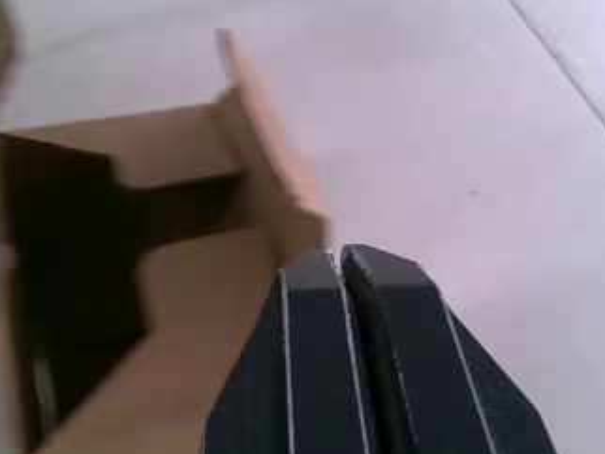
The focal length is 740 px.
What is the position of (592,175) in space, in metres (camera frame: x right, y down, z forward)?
(0.118, -0.021, 0.297)

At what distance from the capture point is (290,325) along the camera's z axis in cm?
7.3

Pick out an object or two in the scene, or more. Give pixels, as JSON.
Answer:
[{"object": "box", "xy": [126, 323]}]

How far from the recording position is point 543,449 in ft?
0.208

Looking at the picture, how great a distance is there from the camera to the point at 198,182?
0.693 ft

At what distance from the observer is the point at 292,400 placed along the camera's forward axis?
64mm

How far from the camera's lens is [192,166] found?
213 mm

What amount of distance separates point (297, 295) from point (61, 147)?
15.5 centimetres

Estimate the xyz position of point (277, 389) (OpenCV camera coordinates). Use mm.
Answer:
(-2, 15, 66)

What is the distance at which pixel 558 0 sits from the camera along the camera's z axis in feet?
1.186

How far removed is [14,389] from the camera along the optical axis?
6.47 inches

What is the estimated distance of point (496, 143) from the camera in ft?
0.999
